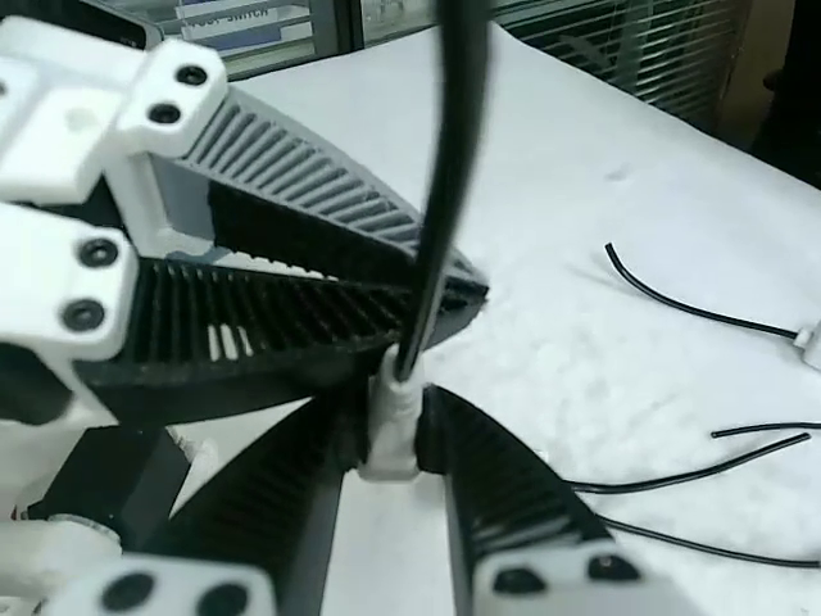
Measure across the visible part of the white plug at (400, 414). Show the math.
Physical size ≈ 1.1 cm
Edges: (368, 412), (419, 416)
Size in pixels = √((419 − 368)² + (416 − 412)²) = 51 px
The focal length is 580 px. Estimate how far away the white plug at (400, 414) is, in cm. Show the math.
Distance from the camera = focal length × physical size ÷ size in pixels = 580 × 1.1 ÷ 51 = 12.5 cm
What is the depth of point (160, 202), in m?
0.12
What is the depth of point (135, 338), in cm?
9.7
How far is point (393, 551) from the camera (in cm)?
27.7
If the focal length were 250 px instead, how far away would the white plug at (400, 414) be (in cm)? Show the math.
Distance from the camera = focal length × physical size ÷ size in pixels = 250 × 1.1 ÷ 51 = 5.4 cm
